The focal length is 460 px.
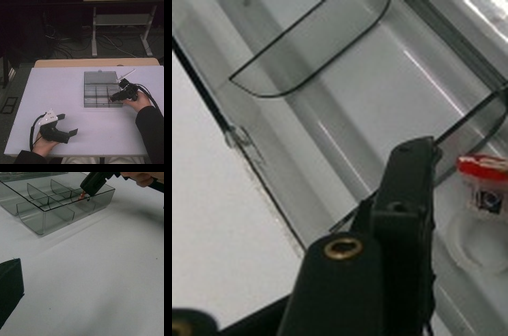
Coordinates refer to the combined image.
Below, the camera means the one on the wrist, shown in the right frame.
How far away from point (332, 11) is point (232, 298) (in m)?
0.096

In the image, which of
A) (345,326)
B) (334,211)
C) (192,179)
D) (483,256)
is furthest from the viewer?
(192,179)

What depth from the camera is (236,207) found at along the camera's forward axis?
0.546 feet

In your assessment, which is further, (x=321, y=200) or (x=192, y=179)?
(x=192, y=179)

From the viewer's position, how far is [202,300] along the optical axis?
16.4cm

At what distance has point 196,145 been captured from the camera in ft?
0.590

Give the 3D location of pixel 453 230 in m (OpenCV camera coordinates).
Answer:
(0.032, 0.018, 0.126)

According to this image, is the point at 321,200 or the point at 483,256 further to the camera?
the point at 321,200

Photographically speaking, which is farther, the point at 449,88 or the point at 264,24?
the point at 264,24

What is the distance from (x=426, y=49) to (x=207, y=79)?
6.6 centimetres

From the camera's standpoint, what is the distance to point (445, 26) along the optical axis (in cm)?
13.7

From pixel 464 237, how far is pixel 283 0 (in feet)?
0.366

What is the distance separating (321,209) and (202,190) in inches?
1.83

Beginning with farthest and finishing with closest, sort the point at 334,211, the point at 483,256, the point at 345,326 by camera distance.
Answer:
the point at 334,211, the point at 483,256, the point at 345,326

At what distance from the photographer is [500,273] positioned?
0.125 m

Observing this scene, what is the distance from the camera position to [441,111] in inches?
5.56

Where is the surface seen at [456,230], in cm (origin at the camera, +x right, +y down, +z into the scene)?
(3.2, 1.8, 12.6)

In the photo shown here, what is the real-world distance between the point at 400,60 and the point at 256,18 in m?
0.063

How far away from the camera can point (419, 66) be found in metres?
0.147

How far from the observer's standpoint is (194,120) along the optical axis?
0.183m

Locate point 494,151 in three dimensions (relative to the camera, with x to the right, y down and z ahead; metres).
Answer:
(0.045, -0.005, 0.130)

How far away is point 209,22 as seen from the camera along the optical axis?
0.629 ft
